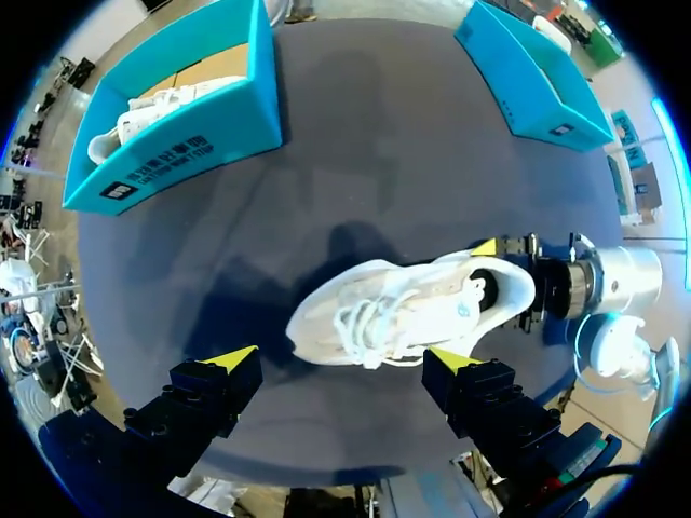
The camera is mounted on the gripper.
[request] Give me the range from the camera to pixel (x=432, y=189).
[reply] 28.8 centimetres
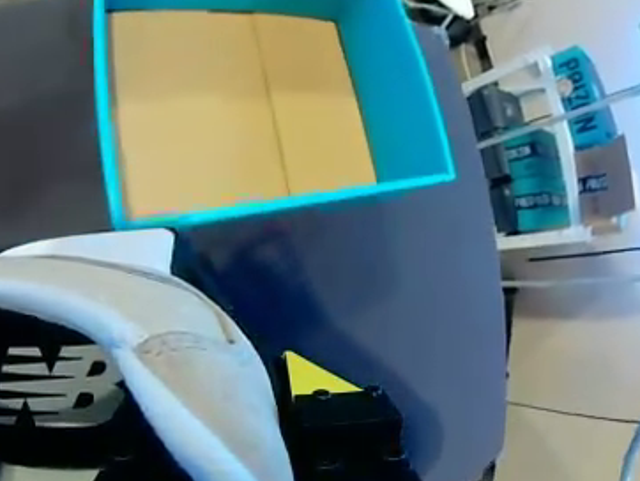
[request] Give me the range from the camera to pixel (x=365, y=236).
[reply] 52.2 centimetres
